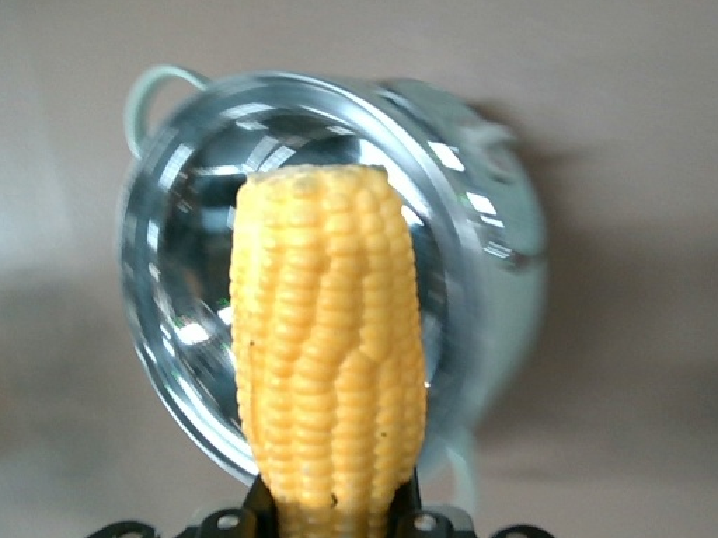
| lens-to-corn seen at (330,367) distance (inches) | 4.5 |
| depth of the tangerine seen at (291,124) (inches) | not visible |
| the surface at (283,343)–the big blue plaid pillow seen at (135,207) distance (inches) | no big blue plaid pillow in view |
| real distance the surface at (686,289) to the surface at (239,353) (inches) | 11.5 |
